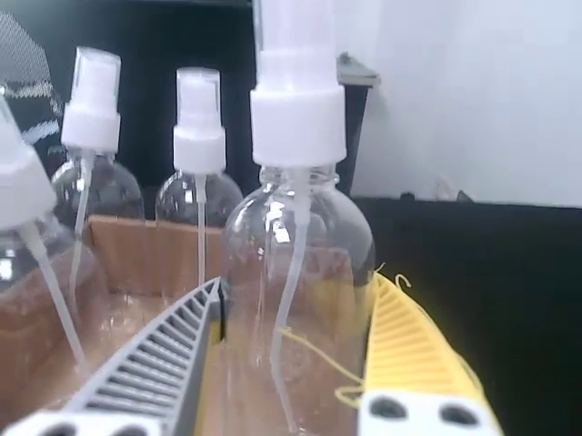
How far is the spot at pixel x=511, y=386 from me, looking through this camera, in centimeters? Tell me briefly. The spot at pixel x=511, y=386 sits about 23.9 cm away.
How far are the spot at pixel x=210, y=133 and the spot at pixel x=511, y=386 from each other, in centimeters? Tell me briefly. approx 22.1 cm
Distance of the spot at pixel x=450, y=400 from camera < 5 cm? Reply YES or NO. NO
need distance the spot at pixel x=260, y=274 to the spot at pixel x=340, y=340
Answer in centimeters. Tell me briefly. They're about 2.7 cm apart.
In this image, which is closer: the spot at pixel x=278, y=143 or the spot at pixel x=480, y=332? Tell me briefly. The spot at pixel x=278, y=143 is nearer the lens.
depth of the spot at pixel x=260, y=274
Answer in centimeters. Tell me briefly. It's 10.5 cm away.
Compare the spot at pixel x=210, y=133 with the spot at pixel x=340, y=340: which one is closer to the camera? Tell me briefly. The spot at pixel x=340, y=340 is closer to the camera.
